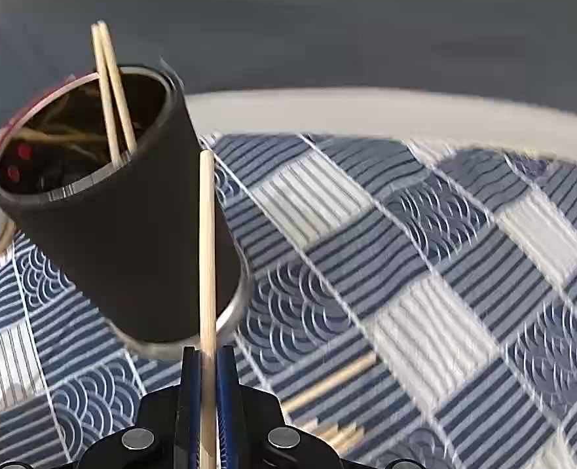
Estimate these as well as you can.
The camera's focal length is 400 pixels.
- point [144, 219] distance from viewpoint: 17 centimetres
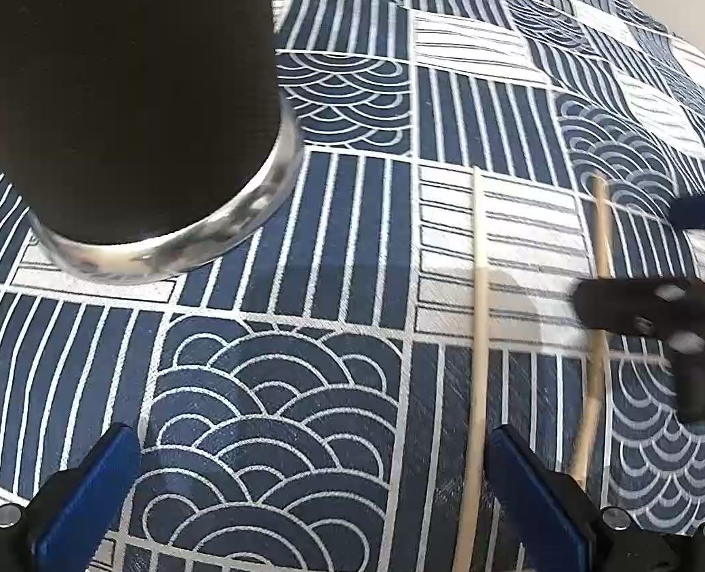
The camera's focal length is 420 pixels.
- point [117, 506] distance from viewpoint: 8 centimetres
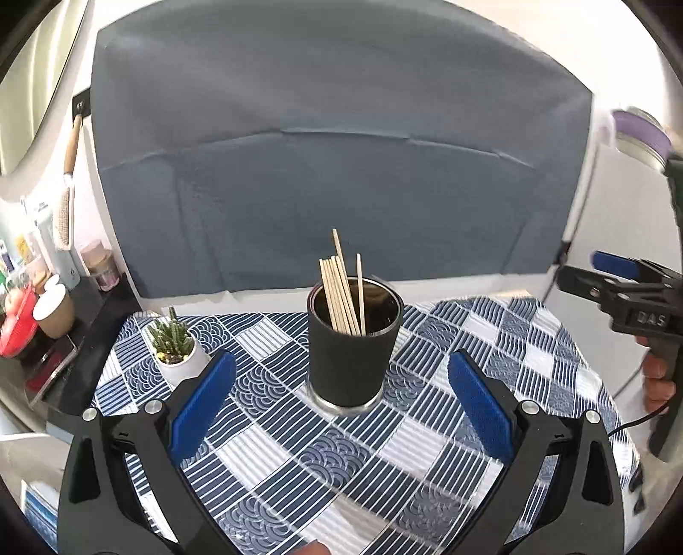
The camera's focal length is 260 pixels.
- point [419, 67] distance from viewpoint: 32 centimetres
